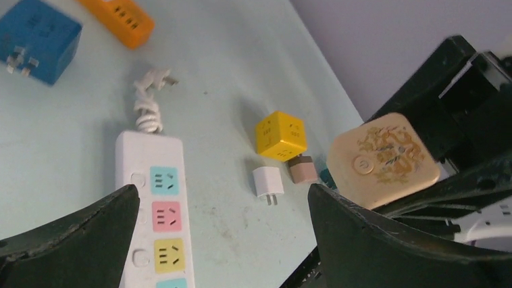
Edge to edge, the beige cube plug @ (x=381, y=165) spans 6.5 cm.
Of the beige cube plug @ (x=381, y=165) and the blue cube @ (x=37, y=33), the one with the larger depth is the blue cube.
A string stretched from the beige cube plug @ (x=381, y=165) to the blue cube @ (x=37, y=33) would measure 33.9 cm.
